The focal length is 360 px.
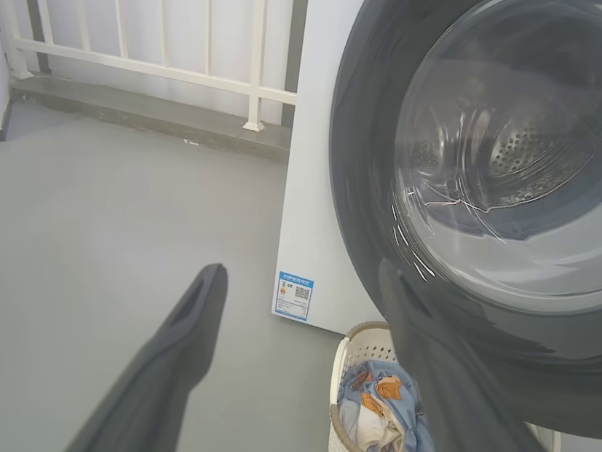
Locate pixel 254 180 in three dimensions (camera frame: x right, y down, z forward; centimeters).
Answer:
(-15.5, -15.1, 119.8)

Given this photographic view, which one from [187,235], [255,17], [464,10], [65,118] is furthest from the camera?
[65,118]

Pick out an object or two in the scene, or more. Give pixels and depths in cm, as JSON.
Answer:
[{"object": "clothes", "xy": [382, 405], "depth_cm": 53.5}, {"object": "door", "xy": [372, 135], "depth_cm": 47.2}, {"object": "white railing", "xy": [153, 63], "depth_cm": 136.9}, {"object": "basket", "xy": [349, 448], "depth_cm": 42.8}]

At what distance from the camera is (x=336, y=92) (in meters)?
0.441

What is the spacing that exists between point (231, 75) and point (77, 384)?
108.6 cm

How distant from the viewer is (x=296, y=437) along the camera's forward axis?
0.563 meters

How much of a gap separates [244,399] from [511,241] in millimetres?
486

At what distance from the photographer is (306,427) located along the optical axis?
22.72 inches

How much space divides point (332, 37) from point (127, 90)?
1.413 m

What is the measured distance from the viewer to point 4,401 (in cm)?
56.1

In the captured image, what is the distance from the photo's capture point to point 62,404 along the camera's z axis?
1.857ft

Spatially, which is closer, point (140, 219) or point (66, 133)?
point (140, 219)

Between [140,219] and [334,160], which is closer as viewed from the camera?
[334,160]

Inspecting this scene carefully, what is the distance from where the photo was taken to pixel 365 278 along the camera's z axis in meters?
0.579

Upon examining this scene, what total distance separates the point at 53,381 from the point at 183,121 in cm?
101.4

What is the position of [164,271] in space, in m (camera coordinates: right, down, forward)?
(-0.305, 0.100, 0.822)

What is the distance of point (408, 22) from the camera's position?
0.387 metres

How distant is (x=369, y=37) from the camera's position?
397 mm
